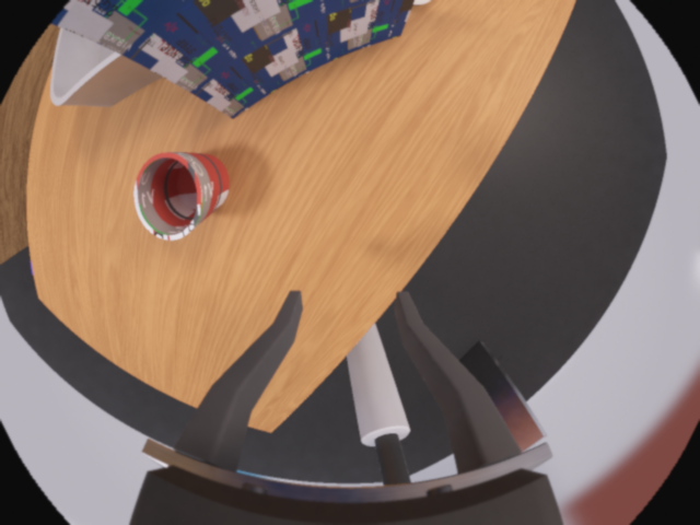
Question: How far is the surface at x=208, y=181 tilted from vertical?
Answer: 2°

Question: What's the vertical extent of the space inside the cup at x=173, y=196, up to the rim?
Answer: 4.9 cm

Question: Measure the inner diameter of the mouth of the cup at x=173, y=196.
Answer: 4.8 cm

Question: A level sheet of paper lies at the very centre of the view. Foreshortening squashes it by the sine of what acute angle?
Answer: 63°

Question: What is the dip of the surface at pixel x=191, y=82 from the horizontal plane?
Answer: 78°

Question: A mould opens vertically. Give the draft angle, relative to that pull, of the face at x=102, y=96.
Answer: 0°

